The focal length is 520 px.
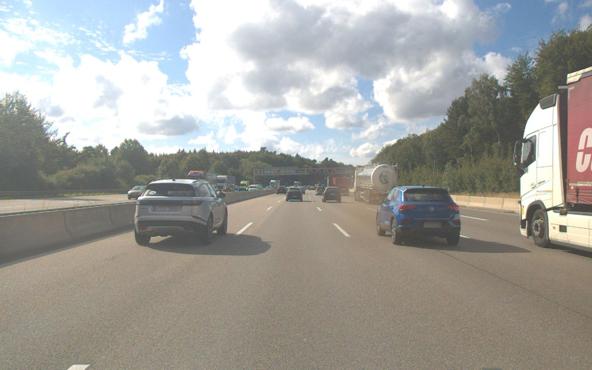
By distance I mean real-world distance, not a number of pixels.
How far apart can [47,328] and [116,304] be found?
1235 mm

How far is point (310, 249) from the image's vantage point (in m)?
12.9

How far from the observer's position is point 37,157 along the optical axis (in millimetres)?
70251

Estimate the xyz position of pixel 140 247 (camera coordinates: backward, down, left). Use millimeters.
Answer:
(-13245, 1486, 3908)

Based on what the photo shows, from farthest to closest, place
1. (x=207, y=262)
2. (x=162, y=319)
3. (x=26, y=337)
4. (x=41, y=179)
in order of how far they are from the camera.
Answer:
1. (x=41, y=179)
2. (x=207, y=262)
3. (x=162, y=319)
4. (x=26, y=337)

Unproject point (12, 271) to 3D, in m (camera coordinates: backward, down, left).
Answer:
(-9.34, 1.45, 5.00)

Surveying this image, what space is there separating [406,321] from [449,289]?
7.45 ft

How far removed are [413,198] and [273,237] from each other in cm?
468

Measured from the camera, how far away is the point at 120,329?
18.7 feet

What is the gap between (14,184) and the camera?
213ft

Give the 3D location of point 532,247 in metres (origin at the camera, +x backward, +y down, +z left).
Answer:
(-13.58, 1.55, -6.16)

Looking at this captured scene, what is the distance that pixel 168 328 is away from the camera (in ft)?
18.7

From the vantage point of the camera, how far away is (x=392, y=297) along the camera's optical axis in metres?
7.33

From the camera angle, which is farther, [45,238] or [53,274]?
[45,238]

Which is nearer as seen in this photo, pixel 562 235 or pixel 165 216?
pixel 165 216

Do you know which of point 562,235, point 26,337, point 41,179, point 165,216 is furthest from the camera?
point 41,179

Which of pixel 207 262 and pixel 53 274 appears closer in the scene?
pixel 53 274

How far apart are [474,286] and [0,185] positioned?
64.4m

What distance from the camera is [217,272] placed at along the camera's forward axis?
939cm

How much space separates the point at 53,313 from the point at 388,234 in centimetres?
1069

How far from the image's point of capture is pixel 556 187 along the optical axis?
42.8 feet

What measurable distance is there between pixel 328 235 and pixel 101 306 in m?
10.6

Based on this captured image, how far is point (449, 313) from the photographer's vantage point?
6.37 meters
